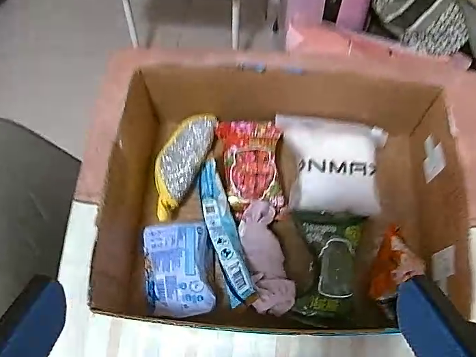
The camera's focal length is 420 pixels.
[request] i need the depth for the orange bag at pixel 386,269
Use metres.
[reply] 0.392 m.
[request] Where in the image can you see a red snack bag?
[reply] 251,170
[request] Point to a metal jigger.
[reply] Not in frame.
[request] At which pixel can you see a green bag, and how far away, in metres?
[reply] 332,266, 0.385 m
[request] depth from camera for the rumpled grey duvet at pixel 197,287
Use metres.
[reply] Not in view.
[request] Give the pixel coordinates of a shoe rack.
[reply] Not in this picture.
